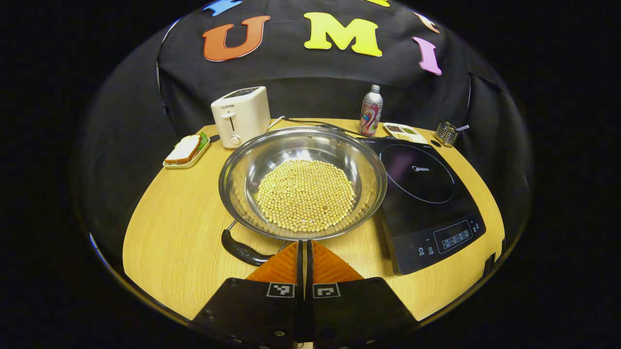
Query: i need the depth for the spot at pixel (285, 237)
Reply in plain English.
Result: 15.0 cm or so.
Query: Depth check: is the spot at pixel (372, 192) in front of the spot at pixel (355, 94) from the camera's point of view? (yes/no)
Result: yes
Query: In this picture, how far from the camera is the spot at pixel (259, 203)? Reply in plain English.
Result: Roughly 23.8 cm from the viewpoint.
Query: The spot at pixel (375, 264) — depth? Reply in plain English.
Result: About 17.6 cm from the camera.
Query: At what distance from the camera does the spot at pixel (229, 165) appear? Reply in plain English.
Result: Roughly 22.5 cm.
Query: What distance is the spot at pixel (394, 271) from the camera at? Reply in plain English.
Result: Somewhere near 13.3 cm.
